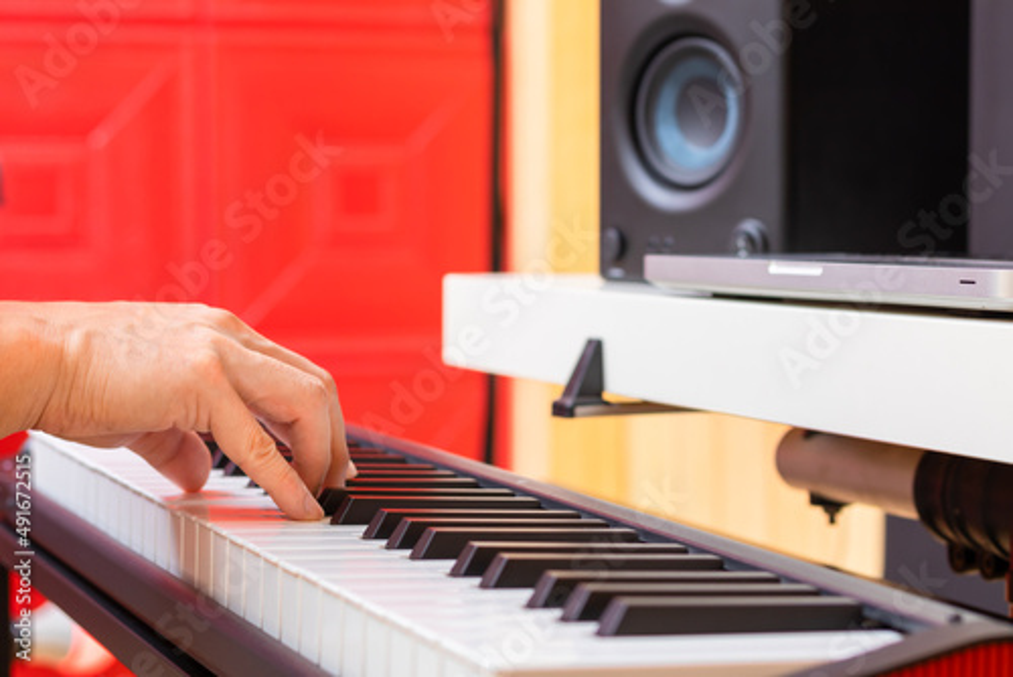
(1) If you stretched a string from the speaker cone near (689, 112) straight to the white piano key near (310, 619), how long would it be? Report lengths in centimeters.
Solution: approx 67.6 cm
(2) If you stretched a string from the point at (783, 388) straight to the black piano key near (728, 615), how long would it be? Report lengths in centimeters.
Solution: approx 32.5 cm
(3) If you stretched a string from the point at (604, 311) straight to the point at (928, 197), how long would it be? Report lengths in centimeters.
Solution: approx 25.9 cm
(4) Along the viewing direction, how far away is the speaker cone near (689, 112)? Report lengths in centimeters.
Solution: Maybe 130.2 cm.
